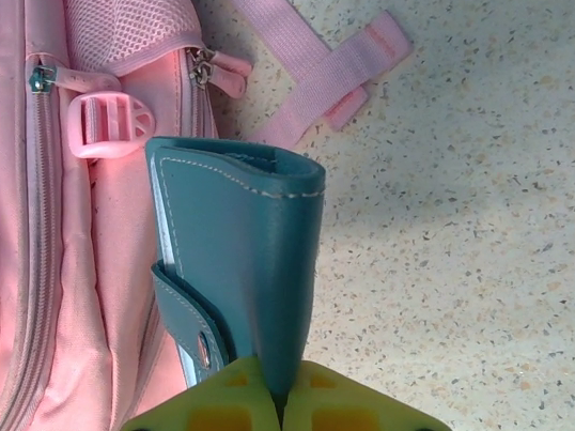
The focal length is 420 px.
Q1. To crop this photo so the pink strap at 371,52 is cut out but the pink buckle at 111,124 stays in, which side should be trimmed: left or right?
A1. right

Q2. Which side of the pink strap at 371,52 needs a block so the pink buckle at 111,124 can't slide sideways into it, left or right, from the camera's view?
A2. left

